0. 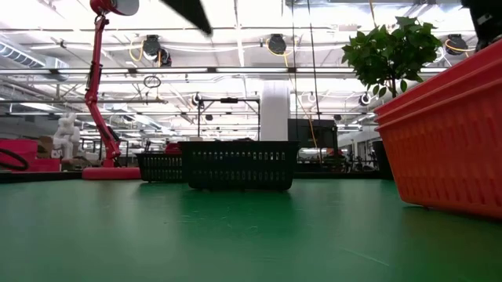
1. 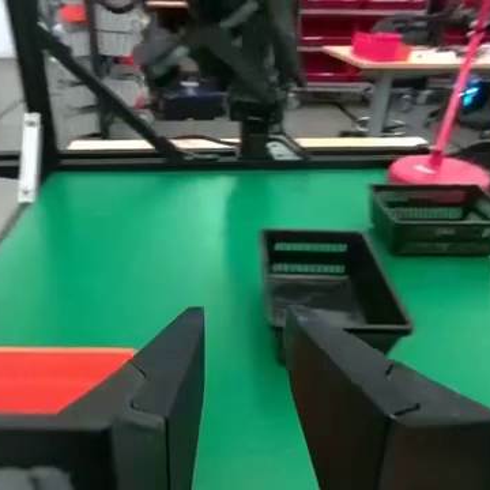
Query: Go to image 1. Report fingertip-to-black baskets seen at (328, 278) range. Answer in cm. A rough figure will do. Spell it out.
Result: Thirty-nine centimetres.
